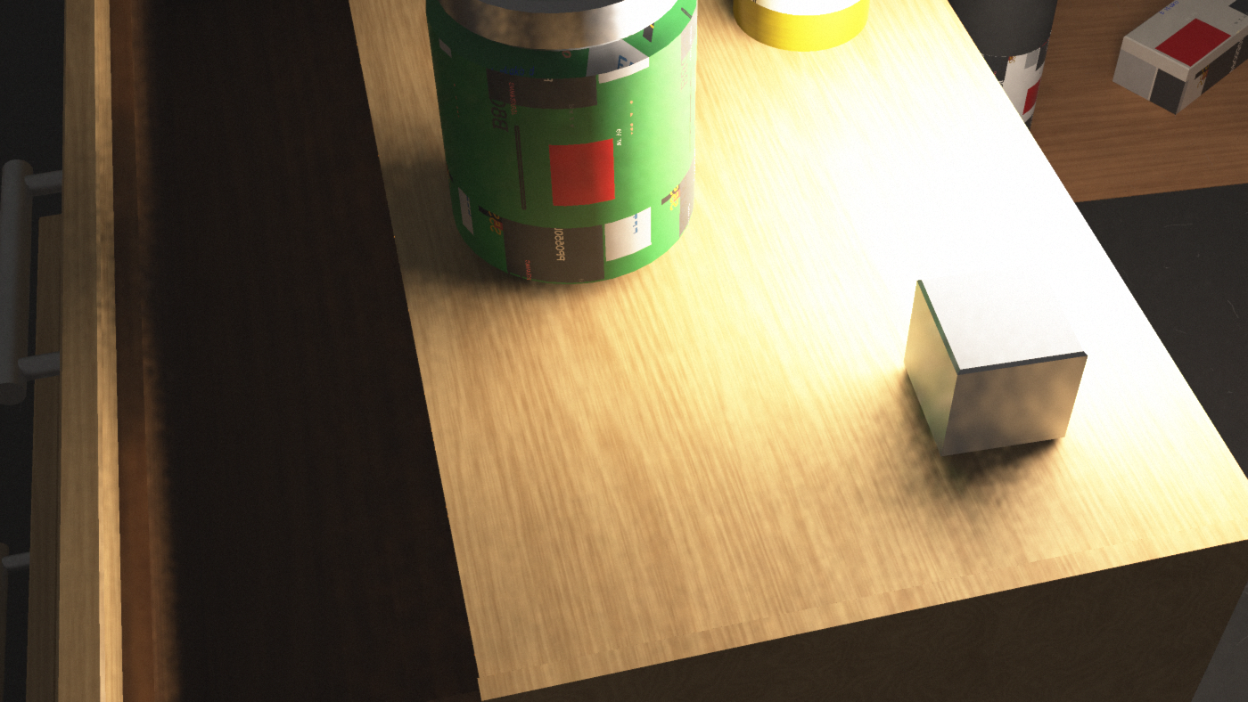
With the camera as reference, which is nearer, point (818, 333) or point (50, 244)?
point (818, 333)

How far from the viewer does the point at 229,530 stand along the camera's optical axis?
0.544m

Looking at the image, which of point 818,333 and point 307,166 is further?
point 307,166

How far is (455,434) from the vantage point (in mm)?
433

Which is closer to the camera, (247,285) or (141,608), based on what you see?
(141,608)

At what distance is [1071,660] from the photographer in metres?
0.430

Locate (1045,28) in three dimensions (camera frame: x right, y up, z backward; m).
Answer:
(0.234, 0.180, -0.890)

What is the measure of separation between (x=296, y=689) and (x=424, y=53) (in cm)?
21.6

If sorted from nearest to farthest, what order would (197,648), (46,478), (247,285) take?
(197,648) < (247,285) < (46,478)

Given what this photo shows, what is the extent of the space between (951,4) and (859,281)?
476 mm

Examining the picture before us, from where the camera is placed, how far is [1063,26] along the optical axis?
110.1 centimetres

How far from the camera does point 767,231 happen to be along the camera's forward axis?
484 millimetres

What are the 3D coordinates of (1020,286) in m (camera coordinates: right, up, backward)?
(0.104, 0.017, -0.419)

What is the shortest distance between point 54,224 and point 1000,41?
0.517 meters

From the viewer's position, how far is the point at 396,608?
521 millimetres

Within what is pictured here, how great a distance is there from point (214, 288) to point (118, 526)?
19.3 centimetres

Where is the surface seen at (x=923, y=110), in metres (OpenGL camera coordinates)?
(0.097, 0.079, -0.522)

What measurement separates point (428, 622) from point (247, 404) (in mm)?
119

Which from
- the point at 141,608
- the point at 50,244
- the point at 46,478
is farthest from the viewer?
the point at 50,244

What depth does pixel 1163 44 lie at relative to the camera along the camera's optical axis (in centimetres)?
102.5

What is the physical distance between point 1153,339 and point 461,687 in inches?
9.18

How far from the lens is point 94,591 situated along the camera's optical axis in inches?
16.18

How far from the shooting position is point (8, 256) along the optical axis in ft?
1.837
